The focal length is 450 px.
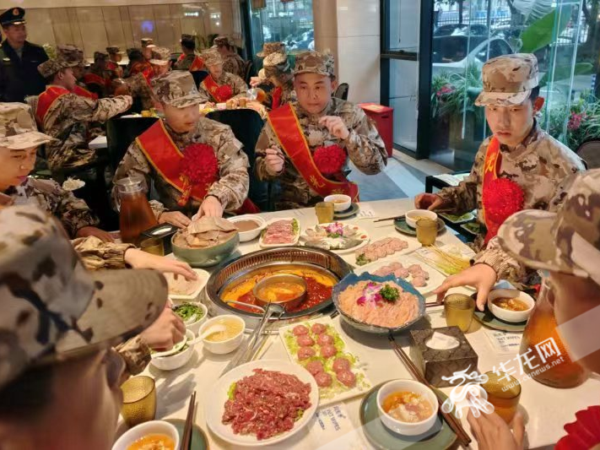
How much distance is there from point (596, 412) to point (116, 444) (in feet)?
3.57

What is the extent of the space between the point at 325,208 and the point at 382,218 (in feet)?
1.06

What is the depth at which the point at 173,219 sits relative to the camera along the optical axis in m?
2.41

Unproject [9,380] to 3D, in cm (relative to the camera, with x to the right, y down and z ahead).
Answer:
(-32, 17, 50)

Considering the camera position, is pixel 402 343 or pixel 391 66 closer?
pixel 402 343

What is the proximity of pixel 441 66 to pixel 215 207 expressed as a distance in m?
4.74

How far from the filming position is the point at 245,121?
3529 mm

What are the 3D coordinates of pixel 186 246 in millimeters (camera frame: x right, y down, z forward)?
(-501, 97, 1992)

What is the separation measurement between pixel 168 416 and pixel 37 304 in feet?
2.68

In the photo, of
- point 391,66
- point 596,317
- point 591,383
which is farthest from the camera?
point 391,66

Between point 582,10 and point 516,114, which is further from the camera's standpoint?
point 582,10

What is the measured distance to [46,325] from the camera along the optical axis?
53cm

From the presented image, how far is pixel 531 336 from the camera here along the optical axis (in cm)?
124

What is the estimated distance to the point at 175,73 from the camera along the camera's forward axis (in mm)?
2775

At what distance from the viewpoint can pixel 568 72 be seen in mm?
4027

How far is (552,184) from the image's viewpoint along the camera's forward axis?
80.2 inches

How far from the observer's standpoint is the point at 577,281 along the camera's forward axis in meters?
0.70

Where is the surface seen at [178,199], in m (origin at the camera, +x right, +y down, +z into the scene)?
(-0.79, -0.17, 2.93)

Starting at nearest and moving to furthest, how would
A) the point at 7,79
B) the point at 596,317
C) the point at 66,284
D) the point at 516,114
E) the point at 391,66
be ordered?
the point at 66,284 → the point at 596,317 → the point at 516,114 → the point at 7,79 → the point at 391,66

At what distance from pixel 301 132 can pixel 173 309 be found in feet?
5.79

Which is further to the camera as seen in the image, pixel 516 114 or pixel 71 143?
pixel 71 143

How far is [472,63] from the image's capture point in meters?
5.46

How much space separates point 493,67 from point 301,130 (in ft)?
4.55
